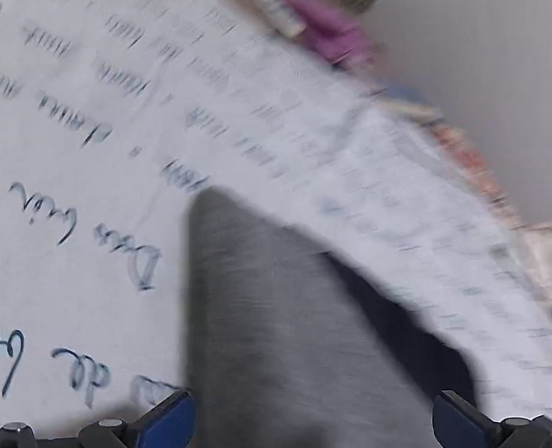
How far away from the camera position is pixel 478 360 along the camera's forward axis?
14.95 inches

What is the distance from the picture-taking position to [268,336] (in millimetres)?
189

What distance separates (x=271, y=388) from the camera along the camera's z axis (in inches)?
6.56

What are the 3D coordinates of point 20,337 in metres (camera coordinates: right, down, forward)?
(-0.092, 0.036, 0.133)

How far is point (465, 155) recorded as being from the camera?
3.716ft

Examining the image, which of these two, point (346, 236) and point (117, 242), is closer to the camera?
point (117, 242)

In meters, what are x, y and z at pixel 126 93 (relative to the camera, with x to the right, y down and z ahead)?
(-0.095, -0.085, 0.260)

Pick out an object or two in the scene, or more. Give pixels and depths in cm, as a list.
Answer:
- purple cloth (332, 31): 81.7 cm

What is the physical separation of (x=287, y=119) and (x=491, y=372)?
0.321 meters

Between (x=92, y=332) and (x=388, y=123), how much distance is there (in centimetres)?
54.8

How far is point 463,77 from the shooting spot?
1.736 meters

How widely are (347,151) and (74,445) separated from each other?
1.319 feet

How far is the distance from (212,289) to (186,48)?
23.6cm

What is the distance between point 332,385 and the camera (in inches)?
7.51

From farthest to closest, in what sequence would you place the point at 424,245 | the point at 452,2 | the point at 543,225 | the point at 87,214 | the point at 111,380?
the point at 452,2, the point at 543,225, the point at 424,245, the point at 87,214, the point at 111,380

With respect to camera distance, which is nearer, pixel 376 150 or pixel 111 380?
pixel 111 380

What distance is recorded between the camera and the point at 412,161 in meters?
0.599

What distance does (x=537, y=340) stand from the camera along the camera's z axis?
524 millimetres
